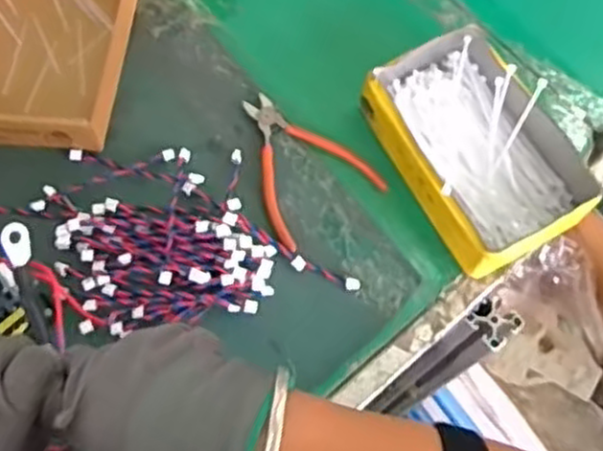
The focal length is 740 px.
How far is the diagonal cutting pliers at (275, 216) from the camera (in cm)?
67.1
